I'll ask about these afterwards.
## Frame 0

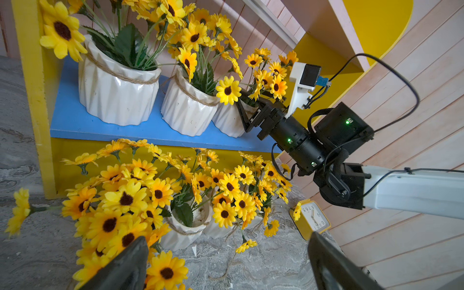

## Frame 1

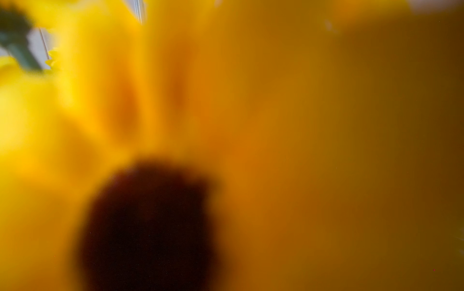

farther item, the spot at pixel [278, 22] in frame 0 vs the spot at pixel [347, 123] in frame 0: The spot at pixel [278, 22] in frame 0
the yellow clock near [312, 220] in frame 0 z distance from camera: 54.7 cm
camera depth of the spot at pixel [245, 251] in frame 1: 4.1 cm
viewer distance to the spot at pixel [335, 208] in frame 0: 67.4 cm
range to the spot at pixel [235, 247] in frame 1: 4.2 cm
